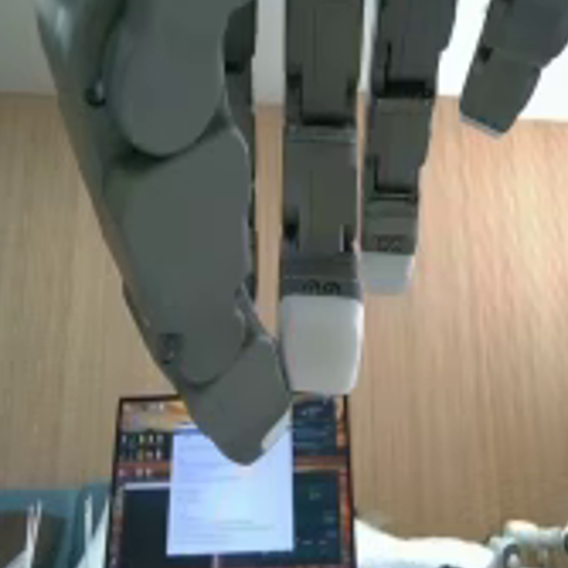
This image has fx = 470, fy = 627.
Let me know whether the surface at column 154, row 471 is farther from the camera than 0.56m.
Yes

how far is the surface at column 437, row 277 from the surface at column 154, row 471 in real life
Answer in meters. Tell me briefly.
I get 2.10m.

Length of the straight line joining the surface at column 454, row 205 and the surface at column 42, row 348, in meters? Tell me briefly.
The distance is about 2.48m.

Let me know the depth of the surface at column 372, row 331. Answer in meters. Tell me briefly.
Estimated at 2.60m.

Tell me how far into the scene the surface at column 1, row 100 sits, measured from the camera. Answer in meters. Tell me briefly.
The camera is 2.77m from the surface at column 1, row 100.

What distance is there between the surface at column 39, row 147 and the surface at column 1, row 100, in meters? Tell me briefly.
Close to 0.32m.

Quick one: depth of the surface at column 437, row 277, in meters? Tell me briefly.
The camera is 2.75m from the surface at column 437, row 277.

